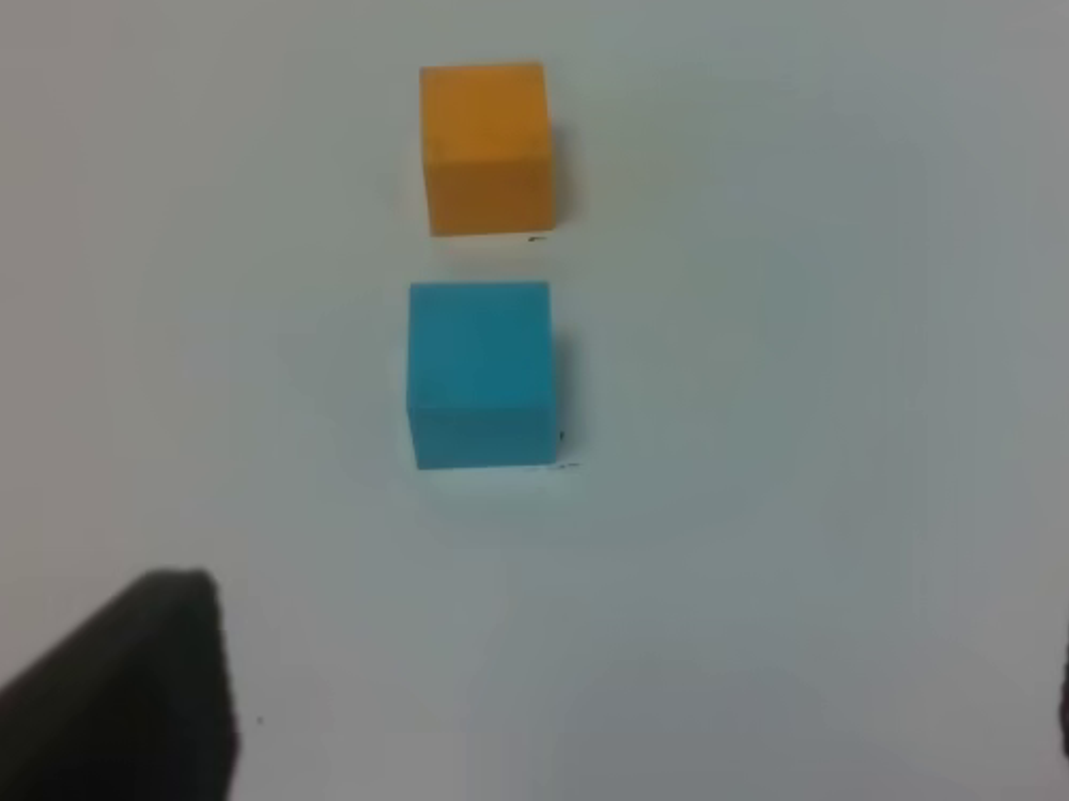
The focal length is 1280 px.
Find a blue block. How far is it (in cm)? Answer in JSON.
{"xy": [484, 374], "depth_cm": 35.8}
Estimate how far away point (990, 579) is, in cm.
36.1
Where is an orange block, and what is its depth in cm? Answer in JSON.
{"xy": [488, 129], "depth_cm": 41.1}
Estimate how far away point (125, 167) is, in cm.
45.8
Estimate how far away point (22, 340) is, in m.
0.413
